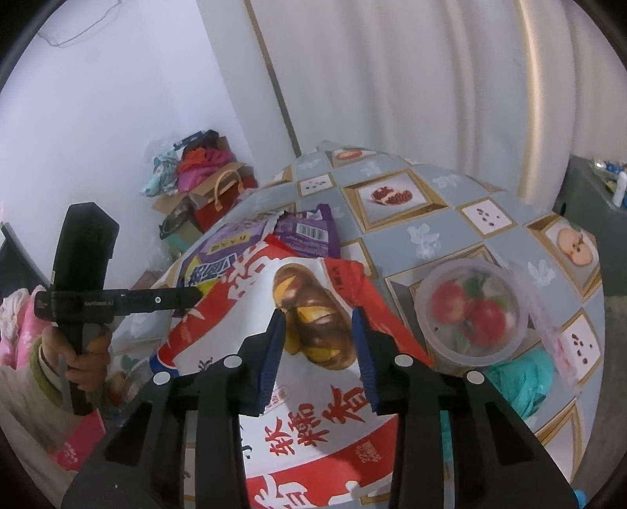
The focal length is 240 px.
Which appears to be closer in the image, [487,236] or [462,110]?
[487,236]

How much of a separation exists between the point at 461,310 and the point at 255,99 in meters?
1.220

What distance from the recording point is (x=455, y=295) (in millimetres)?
216

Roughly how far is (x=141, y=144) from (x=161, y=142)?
0.133m

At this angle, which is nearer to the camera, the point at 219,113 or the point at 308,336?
the point at 308,336

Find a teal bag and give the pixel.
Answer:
(525, 375)

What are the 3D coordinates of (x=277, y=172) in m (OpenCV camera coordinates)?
(-0.227, -0.466, 1.243)

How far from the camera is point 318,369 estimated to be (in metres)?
0.105

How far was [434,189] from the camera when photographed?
0.352 metres

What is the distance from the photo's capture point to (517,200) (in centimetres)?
28.2

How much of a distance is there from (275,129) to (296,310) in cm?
124.6

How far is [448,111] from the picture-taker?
0.725 m

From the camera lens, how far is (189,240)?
1.167 metres

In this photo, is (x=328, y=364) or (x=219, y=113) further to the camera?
(x=219, y=113)

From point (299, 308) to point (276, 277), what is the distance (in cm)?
2.8

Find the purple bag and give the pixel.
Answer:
(235, 242)

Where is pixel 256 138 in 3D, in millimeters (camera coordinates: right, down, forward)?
(-309, -597, 1071)

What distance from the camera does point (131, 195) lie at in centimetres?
108.4

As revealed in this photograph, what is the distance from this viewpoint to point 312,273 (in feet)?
0.458
